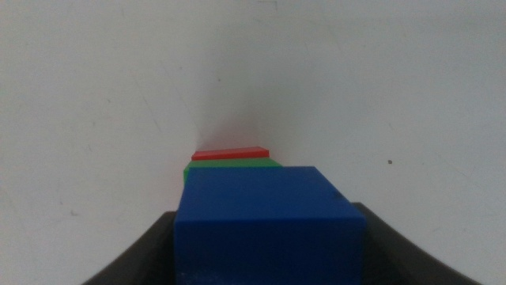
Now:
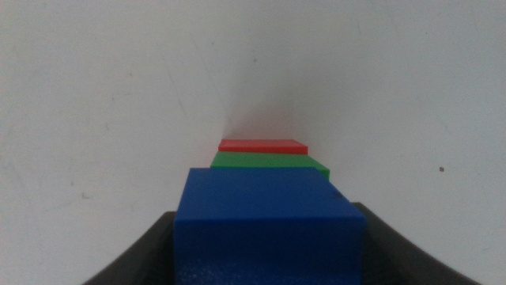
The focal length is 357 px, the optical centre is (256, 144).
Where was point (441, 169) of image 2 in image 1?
[390, 162]
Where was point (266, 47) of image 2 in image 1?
[227, 68]
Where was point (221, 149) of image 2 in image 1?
[195, 158]
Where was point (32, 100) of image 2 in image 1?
[20, 129]
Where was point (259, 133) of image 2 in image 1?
[228, 143]
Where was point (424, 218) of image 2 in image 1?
[379, 206]
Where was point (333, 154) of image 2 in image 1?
[294, 157]
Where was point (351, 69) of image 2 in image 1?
[303, 81]
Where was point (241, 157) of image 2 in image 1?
[211, 164]
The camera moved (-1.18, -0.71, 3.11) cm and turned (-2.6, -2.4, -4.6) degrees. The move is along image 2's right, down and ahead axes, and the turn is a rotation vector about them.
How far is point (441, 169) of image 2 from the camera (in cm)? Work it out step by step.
Same point in image 1: (390, 162)
Lens distortion: small
Corrected for the turn = (390, 162) rotated by (2.6, 2.4, 4.6) degrees = (406, 157)
Parallax in x = 406 - 441 = -35 px
Pixels from centre = 406 - 256 = 150 px
Depth = (focal length * move right - pixels from centre * move ahead) / parallax = (357 * (-1.18) - 150 * 3.11) / (-35) = (-421.26 - 466.5) / (-35) = -887.76 / (-35) = 25.4 cm
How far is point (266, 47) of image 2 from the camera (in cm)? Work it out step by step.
Same point in image 1: (227, 68)
Lens distortion: small
Corrected for the turn = (227, 68) rotated by (2.6, 2.4, 4.6) degrees = (249, 50)
Parallax in x = 249 - 266 = -17 px
Pixels from centre = 249 - 256 = -7 px
Depth = (focal length * move right - pixels from centre * move ahead) / parallax = (357 * (-1.18) - (-7) * 3.11) / (-17) = (-421.26 - (-21.77)) / (-17) = -399.49 / (-17) = 23.5 cm
